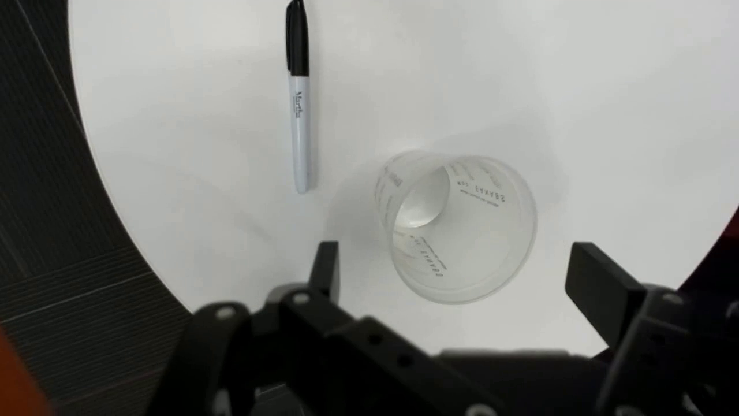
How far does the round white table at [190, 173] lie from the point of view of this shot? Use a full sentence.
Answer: By my estimate, the round white table at [190, 173] is 12.6 in from the camera.
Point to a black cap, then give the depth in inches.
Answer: [298, 46], 11.7 in
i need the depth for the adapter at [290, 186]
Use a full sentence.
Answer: I'd need a view that shows the adapter, and this one doesn't.
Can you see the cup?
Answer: yes
